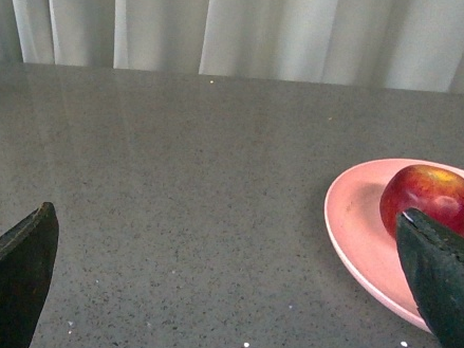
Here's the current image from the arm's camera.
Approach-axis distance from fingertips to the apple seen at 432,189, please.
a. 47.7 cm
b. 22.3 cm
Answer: b
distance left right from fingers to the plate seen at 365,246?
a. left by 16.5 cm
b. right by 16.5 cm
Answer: b
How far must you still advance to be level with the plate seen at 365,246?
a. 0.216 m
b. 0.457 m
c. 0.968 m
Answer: a
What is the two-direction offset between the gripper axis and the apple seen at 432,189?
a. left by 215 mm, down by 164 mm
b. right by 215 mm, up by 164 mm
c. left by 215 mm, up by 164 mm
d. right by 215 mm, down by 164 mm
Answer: d
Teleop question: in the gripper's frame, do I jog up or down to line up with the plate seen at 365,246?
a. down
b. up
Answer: a
